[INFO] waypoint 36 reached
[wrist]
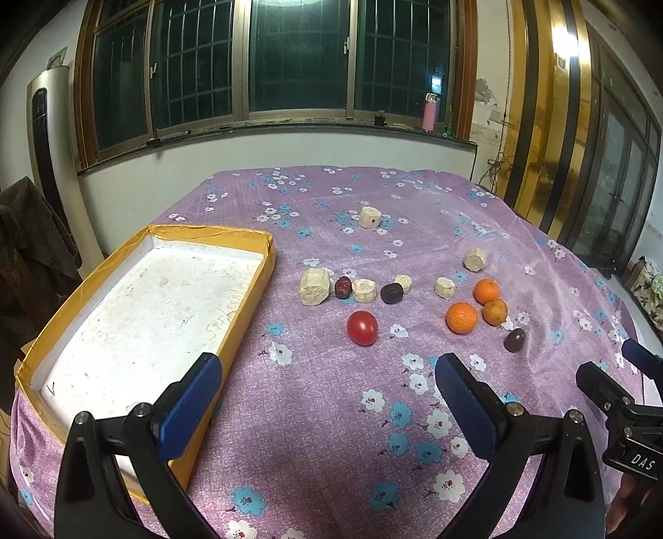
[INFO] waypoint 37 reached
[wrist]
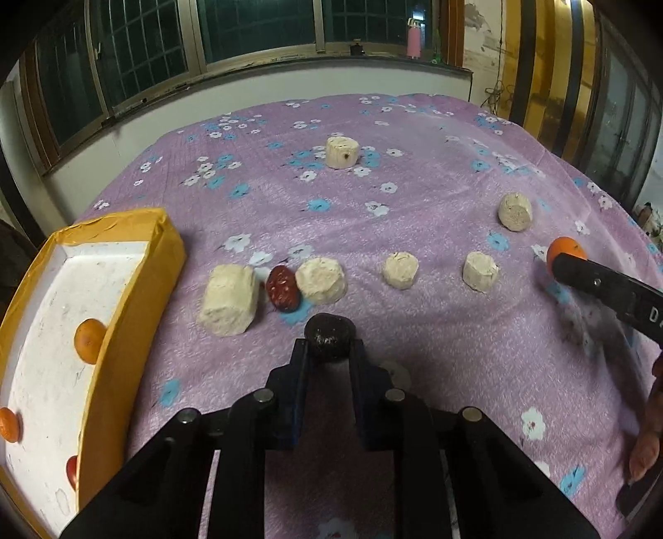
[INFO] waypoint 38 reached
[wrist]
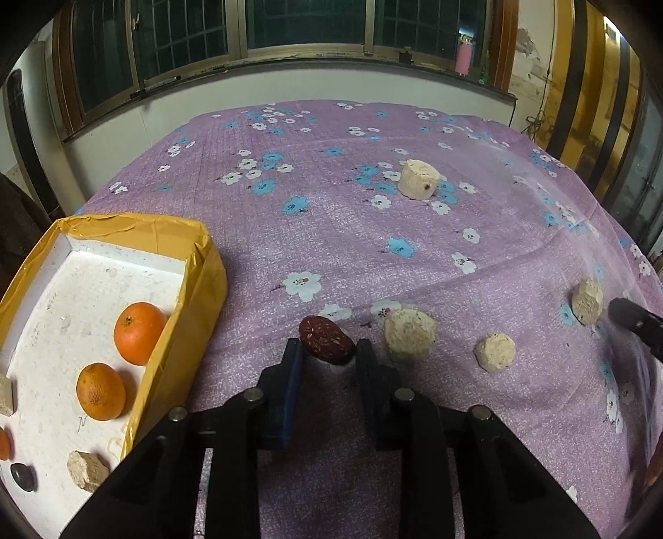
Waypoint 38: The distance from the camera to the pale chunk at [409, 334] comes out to 0.116 metres.
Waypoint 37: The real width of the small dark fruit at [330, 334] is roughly 0.024 metres.
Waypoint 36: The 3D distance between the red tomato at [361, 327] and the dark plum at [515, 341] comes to 0.169 metres.
